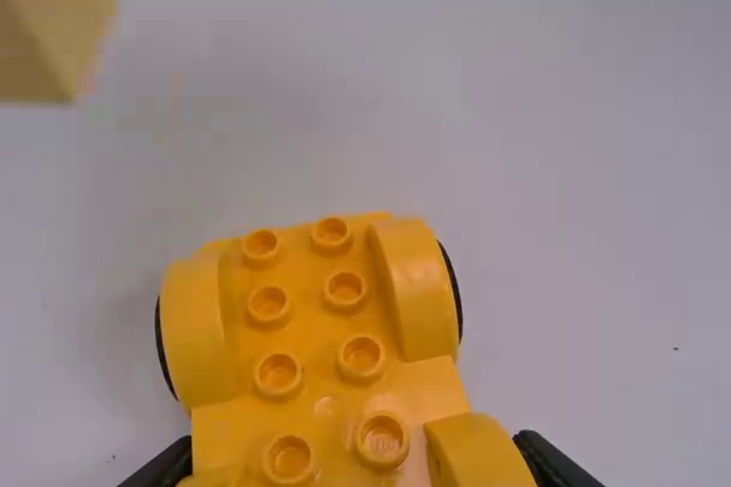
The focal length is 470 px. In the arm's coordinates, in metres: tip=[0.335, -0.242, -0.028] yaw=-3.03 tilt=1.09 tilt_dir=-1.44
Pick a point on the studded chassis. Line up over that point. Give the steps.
Studded chassis: at (314, 376)
Spot straight below the gripper: (358, 461)
Gap right in the image ≈ -0.008 m
Gap up in the image ≈ 0.010 m
Image right, in the arm's axes = (cos(yaw), sin(yaw)) = (cos(-3.03), sin(-3.03)) = (-0.994, -0.111)
Image up, in the arm's axes = (-sin(yaw), cos(yaw)) = (0.111, -0.994)
Move = gap right · image right + gap up · image up = -0.008 · (-0.994, -0.111) + 0.010 · (0.111, -0.994) = (0.009, -0.009) m
Goal = tip + move = (0.335, -0.242) + (0.009, -0.009) = (0.344, -0.251) m
Distance to move = √(0.009² + (-0.009)²) = 0.013 m
Lined up before moving (within 0.02 m)? 0.013 < 0.02, so yes
